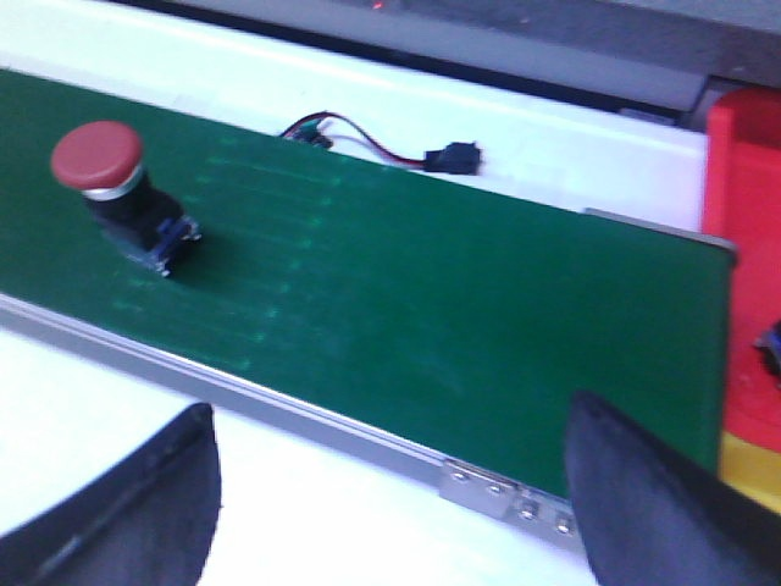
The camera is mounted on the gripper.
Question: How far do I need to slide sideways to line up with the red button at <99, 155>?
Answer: 0.119 m left.

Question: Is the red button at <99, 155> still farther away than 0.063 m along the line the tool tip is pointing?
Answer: Yes.

